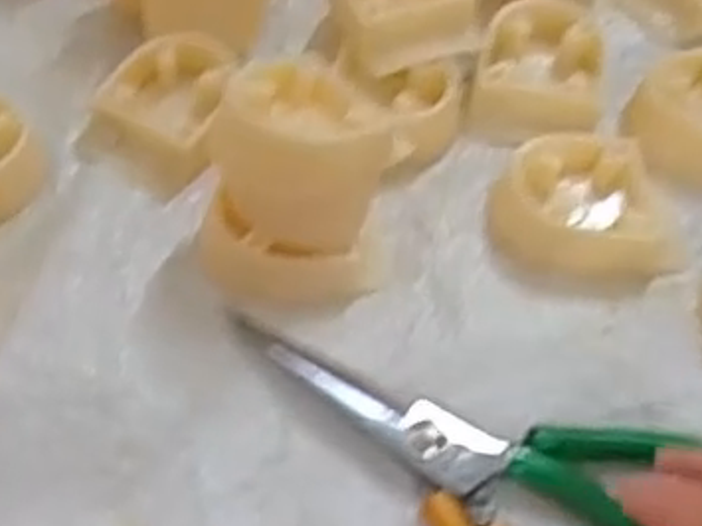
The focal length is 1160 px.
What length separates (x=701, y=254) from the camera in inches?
17.38

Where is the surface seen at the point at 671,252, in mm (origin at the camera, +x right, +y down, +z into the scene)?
(105, -5, 425)

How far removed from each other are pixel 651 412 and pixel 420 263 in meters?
0.085

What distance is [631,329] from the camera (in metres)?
0.413

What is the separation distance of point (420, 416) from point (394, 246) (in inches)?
2.77

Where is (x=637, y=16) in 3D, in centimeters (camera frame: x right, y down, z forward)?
(11.5, -10.2, 50.6)

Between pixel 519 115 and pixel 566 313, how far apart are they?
0.085 meters

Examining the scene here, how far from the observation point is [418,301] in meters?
0.405

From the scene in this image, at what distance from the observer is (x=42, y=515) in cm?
34.3

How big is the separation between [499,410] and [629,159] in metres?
0.110

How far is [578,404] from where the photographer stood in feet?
1.273

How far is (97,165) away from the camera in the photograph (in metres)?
0.417

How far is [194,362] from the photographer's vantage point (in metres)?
0.380

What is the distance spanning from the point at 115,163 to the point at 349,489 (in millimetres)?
145

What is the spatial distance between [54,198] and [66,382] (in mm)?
84

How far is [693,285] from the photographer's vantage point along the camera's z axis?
0.431 m

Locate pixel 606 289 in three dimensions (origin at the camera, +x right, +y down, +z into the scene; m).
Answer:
(0.083, 0.008, 0.423)

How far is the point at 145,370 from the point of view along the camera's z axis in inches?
14.70
